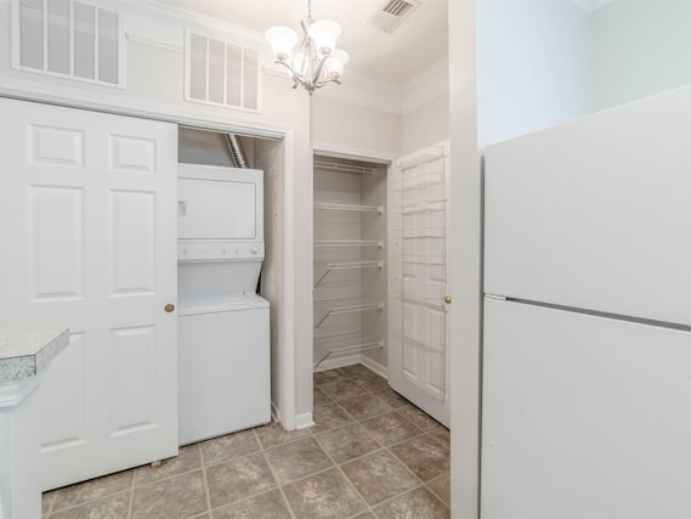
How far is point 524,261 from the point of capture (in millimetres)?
1019

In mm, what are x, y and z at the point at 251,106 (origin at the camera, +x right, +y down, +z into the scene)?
(-633, -1038, 2175)

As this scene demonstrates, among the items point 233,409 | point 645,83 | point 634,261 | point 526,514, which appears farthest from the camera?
point 233,409

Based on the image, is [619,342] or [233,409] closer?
[619,342]

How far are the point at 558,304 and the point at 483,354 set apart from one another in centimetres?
33

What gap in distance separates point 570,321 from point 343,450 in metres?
1.76

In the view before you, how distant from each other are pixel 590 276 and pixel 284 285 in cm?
185

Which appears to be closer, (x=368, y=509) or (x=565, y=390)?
(x=565, y=390)

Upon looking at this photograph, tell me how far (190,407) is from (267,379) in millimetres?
533

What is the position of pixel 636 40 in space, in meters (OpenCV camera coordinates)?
(1.31, -0.98, 1.42)

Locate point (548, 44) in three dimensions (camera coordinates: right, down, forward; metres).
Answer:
(0.89, -0.95, 1.39)

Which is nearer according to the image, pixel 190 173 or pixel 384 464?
pixel 384 464

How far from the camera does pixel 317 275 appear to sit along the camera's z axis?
11.4 ft

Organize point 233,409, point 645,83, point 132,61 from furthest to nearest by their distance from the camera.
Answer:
1. point 233,409
2. point 132,61
3. point 645,83

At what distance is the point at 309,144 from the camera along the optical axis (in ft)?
7.82

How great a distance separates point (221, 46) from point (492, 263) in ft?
6.99

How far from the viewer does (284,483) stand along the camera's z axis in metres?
1.82

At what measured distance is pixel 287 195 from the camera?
2.30 meters

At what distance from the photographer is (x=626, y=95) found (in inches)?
57.9

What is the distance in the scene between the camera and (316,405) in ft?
9.04

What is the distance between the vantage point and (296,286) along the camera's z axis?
7.81 ft

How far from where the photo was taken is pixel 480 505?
1.20 meters

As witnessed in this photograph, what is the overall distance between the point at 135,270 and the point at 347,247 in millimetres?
2140
